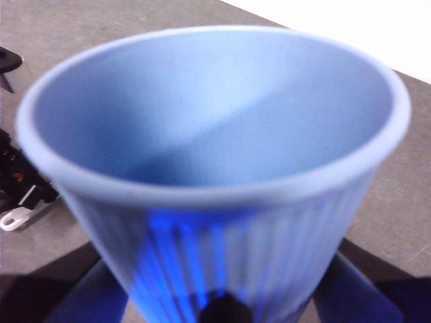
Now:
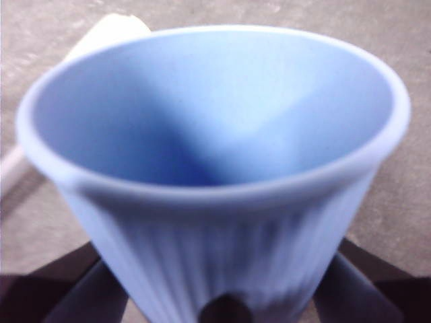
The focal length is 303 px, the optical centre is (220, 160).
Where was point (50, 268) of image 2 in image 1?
on the gripper
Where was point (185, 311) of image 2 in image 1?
moved
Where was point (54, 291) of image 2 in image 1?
on the gripper
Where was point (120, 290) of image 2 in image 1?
on the gripper
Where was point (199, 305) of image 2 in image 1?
moved
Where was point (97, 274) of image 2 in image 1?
on the gripper
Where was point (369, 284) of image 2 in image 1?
on the gripper
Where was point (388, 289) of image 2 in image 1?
on the gripper
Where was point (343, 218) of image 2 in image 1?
on the gripper
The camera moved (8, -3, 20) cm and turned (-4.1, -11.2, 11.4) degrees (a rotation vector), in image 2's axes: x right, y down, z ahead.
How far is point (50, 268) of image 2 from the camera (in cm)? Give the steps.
Match in image 1: it moves with the camera, so can't triangulate
Depth ~ 7.5 cm
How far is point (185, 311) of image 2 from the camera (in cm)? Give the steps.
Match in image 1: it moved, so can't triangulate
Depth ~ 6.9 cm
